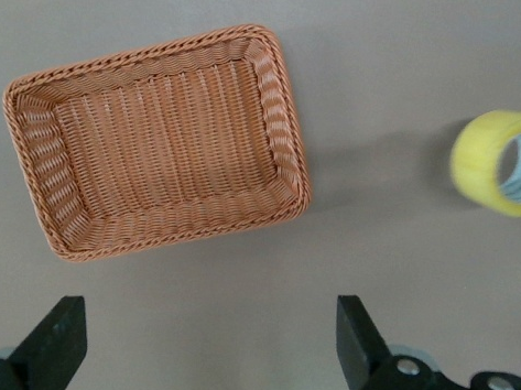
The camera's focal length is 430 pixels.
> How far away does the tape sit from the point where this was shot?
The tape sits about 580 millimeters away.
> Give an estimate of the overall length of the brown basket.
Best guess, 345 millimeters.
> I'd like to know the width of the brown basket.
About 242 millimeters across.
